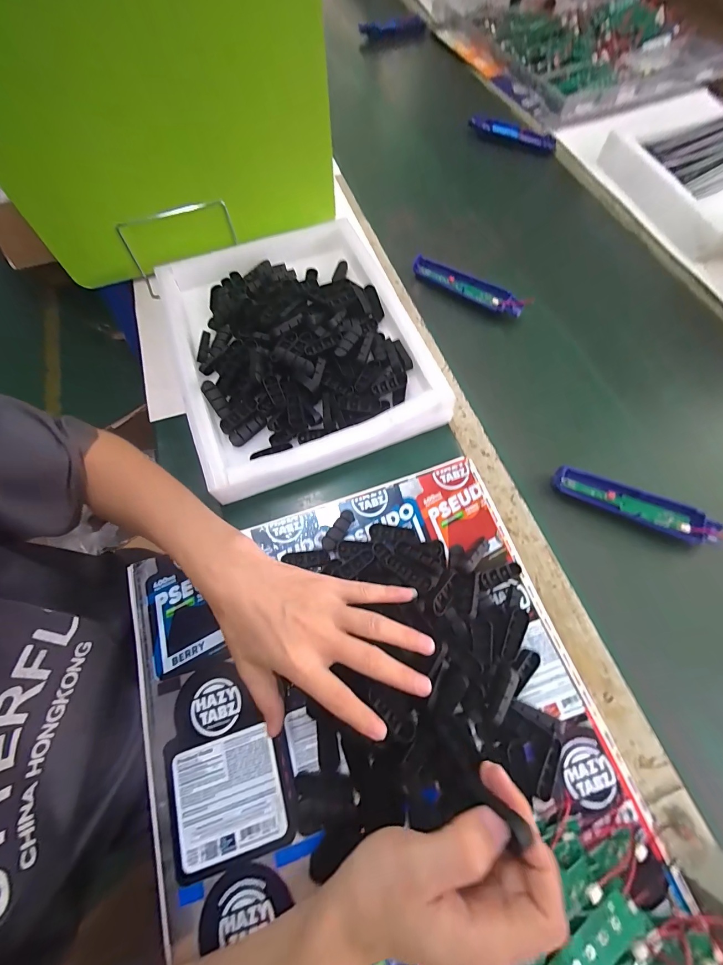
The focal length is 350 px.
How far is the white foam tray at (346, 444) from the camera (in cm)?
44.9
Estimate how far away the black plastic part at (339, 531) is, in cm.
37.4
